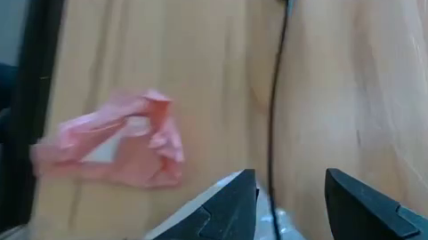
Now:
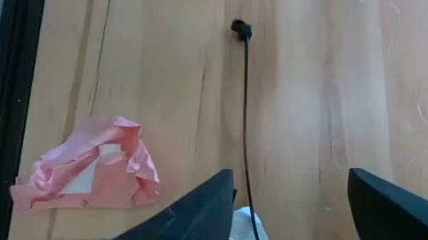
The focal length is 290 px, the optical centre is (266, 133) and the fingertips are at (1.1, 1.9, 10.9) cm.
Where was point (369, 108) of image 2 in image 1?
[409, 71]
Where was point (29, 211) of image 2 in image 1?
[51, 174]
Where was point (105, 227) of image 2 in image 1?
[128, 202]
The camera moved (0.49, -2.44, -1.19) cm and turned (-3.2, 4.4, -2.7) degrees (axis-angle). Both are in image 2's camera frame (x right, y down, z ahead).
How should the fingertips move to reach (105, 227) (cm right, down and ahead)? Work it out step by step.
Match in image 1: (128, 202)
Lens distortion: small
With the camera's turn undone = (128, 202) rotated by (3.2, -4.4, 2.7) degrees = (98, 180)
Shift in y = 180 - 227 = -47 px
Pixels from centre = 180 - 133 = 47 px
Depth = (focal length * move down - pixels from centre * move ahead) / shift = (290 * (-2.44) - 47 * (-1.19)) / (-47) = (-707.6 - (-55.93)) / (-47) = -651.67 / (-47) = 13.9 cm
Right of the camera = (x - centre x) * depth / focal length = (105 - 266) * 13.9 / 290 = -7.7 cm
Down from the camera = (y - centre y) * depth / focal length = (227 - 133) * 13.9 / 290 = 4.5 cm
Offset = (right, down, depth) - fingertips = (-7.7, 4.5, 13.9) - (1.1, 1.9, 10.9) = (-8.8, 2.6, 3.0) cm
If I closed now, would that point be between the fingertips? no
